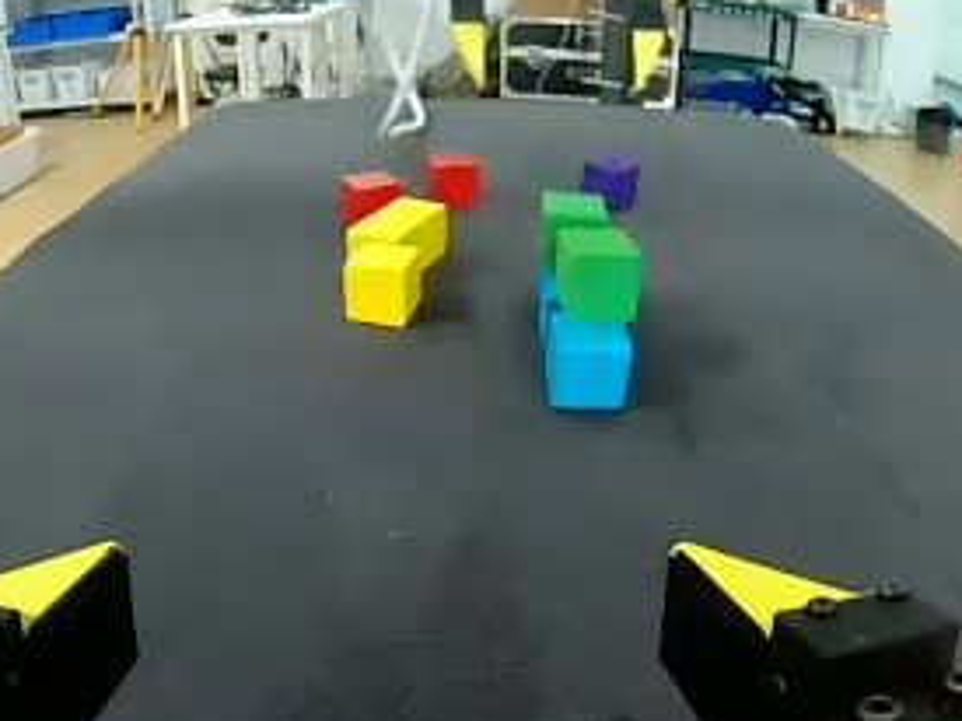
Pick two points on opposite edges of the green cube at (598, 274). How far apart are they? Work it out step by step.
Real size ~ 3.9 cm
Edge pixels: (598, 229), (598, 323)
Size in pixels = 323 - 229 = 94 px
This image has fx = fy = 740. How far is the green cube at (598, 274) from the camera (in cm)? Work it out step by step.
Depth = focal length * real size / size in pixels = 740 * 3.9 / 94 = 30.7 cm
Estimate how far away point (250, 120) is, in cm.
75.2
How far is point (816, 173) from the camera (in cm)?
61.3
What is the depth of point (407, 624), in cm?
19.8
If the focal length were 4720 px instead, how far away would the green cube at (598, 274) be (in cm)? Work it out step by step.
Depth = focal length * real size / size in pixels = 4720 * 3.9 / 94 = 195.8 cm
